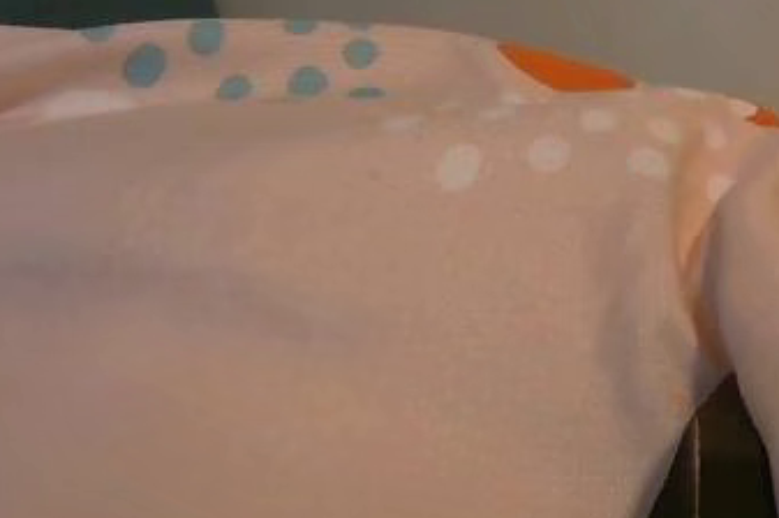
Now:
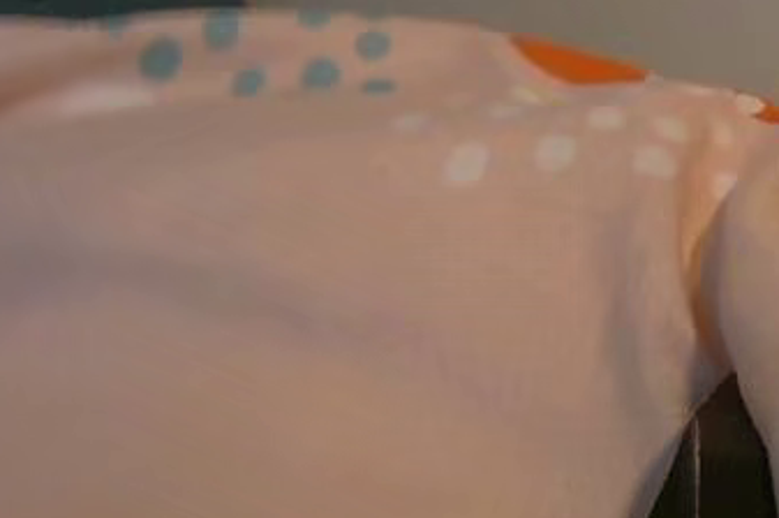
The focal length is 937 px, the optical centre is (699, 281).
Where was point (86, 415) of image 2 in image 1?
out of view
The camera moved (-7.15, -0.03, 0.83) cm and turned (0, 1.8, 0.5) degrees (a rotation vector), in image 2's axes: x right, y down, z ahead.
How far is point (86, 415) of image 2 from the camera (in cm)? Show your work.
In image 1: out of view, so can't triangulate
Estimated depth ~ 10.2 cm
